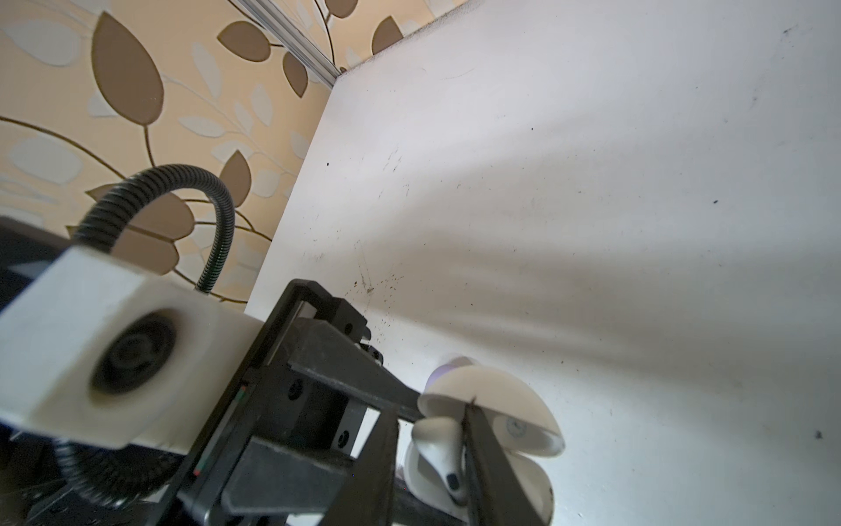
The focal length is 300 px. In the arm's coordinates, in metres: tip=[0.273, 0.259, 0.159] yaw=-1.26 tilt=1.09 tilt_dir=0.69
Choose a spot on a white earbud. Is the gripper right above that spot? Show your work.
White earbud: at (439, 455)
Spot straight below the gripper: (434, 424)
Error right in the image ≈ 0.003 m
Error up in the image ≈ -0.008 m
Image right, in the arm's axes = (cos(yaw), sin(yaw)) = (cos(-1.26), sin(-1.26)) = (0.306, -0.952)
Image up, in the arm's axes = (-sin(yaw), cos(yaw)) = (0.952, 0.306)
Move = error right × image right + error up × image up = 0.003 × (0.306, -0.952) + (-0.008) × (0.952, 0.306) = (-0.007, -0.005) m
Target = tip + move = (0.273, 0.259) + (-0.007, -0.005) = (0.266, 0.254) m
Length of the move = √((-0.007)² + (-0.005)²) = 0.009 m
Lined up (within 0.02 m)? 0.009 < 0.02, so yes
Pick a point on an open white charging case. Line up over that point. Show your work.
Open white charging case: at (493, 396)
Spot straight below the gripper: (434, 424)
Error right in the image ≈ 0.018 m
Error up in the image ≈ 0.008 m
Image right, in the arm's axes = (cos(yaw), sin(yaw)) = (cos(-1.26), sin(-1.26)) = (0.306, -0.952)
Image up, in the arm's axes = (-sin(yaw), cos(yaw)) = (0.952, 0.306)
Move = error right × image right + error up × image up = 0.018 × (0.306, -0.952) + 0.008 × (0.952, 0.306) = (0.013, -0.015) m
Target = tip + move = (0.273, 0.259) + (0.013, -0.015) = (0.286, 0.244) m
Length of the move = √(0.013² + (-0.015)²) = 0.01985 m
Lined up before the move (within 0.02 m)? 0.01985 < 0.02, so yes
